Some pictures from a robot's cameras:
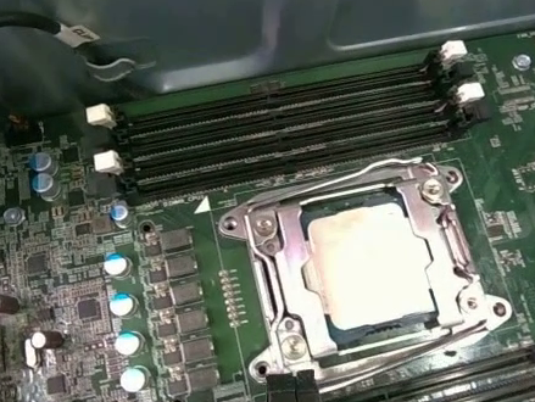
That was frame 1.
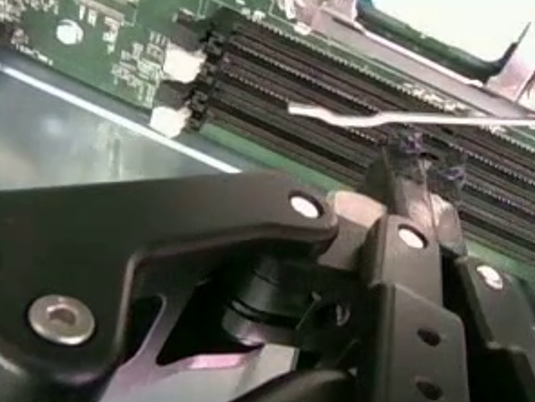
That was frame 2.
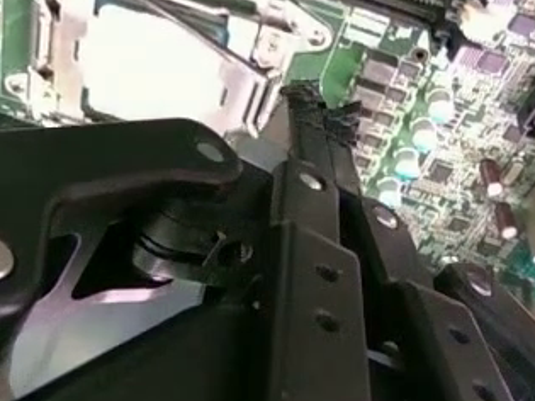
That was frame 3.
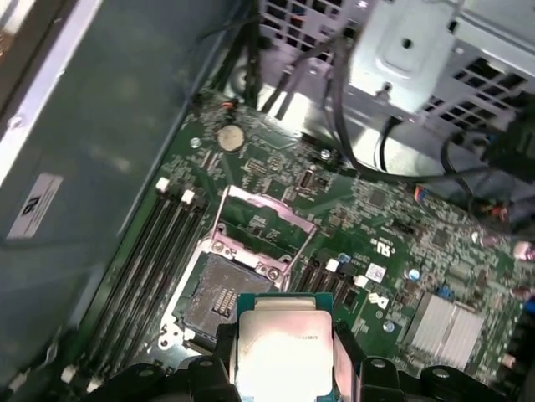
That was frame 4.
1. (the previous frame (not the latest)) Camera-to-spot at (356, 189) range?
approx. 13.6cm
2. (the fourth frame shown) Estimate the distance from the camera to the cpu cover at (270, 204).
approx. 25.6cm
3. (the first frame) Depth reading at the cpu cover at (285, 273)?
approx. 18.1cm
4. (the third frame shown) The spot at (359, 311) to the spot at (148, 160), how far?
approx. 3.9cm
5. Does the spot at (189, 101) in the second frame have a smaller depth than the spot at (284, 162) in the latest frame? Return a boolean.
true
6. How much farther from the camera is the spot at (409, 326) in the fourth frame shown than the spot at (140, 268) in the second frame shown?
16.6cm
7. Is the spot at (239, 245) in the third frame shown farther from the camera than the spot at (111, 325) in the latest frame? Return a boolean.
false
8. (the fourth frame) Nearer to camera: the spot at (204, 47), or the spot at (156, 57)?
the spot at (156, 57)
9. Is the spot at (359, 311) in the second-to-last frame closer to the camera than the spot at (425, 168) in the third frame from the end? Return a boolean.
true
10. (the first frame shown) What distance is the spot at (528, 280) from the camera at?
approx. 19.1cm
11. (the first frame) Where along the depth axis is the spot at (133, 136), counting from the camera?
approx. 19.6cm
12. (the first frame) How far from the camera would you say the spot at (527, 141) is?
approx. 21.0cm
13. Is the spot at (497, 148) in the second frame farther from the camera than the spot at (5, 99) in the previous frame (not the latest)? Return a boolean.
false
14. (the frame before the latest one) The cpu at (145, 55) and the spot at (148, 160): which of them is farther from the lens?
the cpu at (145, 55)
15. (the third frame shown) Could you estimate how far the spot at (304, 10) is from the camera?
approx. 20.3cm
